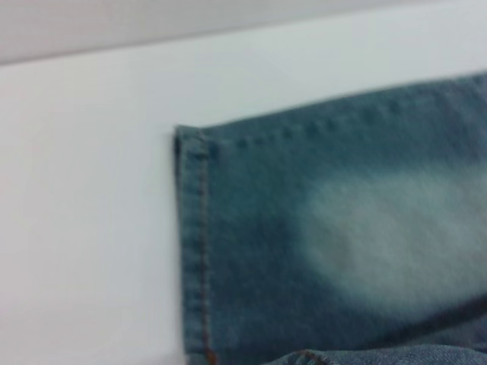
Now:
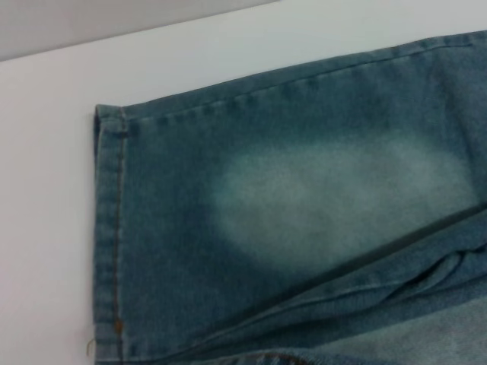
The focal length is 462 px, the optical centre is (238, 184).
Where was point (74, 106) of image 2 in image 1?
[155, 126]
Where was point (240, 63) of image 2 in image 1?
[320, 87]
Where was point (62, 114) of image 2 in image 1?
[144, 133]
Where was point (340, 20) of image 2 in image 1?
[422, 47]
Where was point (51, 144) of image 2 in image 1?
[134, 163]
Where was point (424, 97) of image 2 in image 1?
out of view
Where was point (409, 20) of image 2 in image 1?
out of view
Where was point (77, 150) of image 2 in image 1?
[159, 170]
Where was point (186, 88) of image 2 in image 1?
[265, 111]
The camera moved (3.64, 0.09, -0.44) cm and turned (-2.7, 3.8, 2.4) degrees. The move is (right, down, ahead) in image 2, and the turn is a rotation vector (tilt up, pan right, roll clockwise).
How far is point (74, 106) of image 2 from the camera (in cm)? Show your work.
Match in image 1: (155, 126)
Lens distortion: small
Without the rotation = (155, 126) rotated by (2.7, -3.8, -2.4) degrees = (119, 107)
Shift in x = 119 - 74 = 45 px
Pixels from centre = 119 - 238 = -119 px
Depth = (focal length * move right - pixels from centre * move ahead) / shift = (462 * 3.64 - (-119) * (-0.44)) / 45 = (1681.68 - 52.36) / 45 = 1629.32 / 45 = 36.2 cm
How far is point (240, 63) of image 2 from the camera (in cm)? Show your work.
Match in image 1: (320, 87)
Lens distortion: small
Without the rotation = (320, 87) rotated by (2.7, -3.8, -2.4) degrees = (285, 62)
Shift in x = 285 - 240 = 45 px
Pixels from centre = 285 - 238 = 47 px
Depth = (focal length * move right - pixels from centre * move ahead) / shift = (462 * 3.64 - 47 * (-0.44)) / 45 = (1681.68 - (-20.68)) / 45 = 1702.36 / 45 = 37.8 cm
